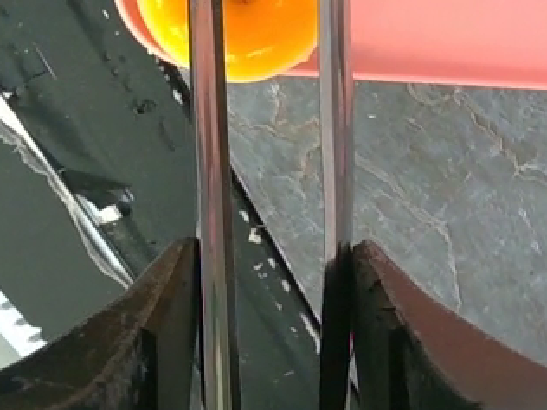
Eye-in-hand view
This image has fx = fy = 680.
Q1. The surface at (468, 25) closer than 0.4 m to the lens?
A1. Yes.

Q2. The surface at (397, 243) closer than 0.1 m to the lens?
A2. No.

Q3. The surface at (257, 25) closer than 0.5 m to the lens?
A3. Yes.

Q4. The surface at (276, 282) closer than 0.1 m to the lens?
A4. No.

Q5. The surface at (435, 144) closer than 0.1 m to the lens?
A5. No.

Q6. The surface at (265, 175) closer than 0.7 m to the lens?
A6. Yes.

